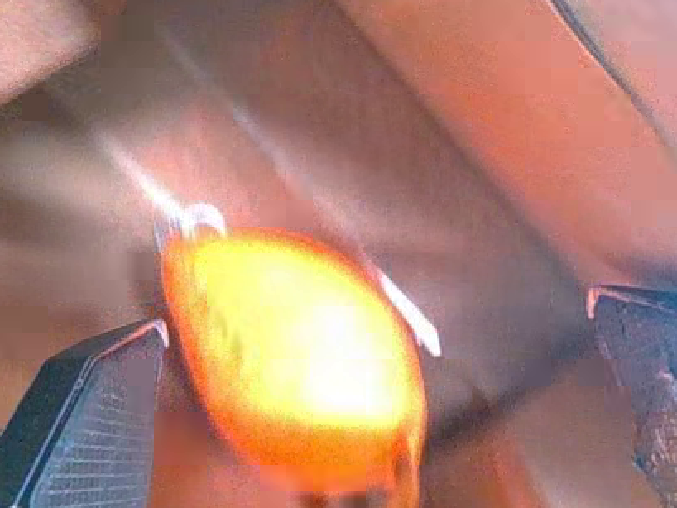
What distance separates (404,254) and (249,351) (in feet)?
0.23

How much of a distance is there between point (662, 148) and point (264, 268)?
0.07 m

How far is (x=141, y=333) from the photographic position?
0.334ft

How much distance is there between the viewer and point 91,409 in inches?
3.14

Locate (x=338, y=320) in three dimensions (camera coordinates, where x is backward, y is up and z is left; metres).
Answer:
(-0.120, -0.012, 0.000)

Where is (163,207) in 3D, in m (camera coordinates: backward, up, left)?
(-0.171, 0.012, 0.046)

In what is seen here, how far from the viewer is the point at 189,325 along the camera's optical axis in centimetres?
12.2

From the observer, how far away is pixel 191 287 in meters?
0.12

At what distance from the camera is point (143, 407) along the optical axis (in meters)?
0.10

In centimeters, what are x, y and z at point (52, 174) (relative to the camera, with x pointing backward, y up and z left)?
(-16.6, 2.1, 7.5)

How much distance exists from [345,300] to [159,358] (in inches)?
1.43

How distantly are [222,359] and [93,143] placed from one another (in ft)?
0.28

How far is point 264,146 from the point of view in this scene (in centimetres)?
17.9

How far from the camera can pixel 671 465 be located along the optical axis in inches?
3.36

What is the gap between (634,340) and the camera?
0.307 ft

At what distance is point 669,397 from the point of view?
0.09 meters
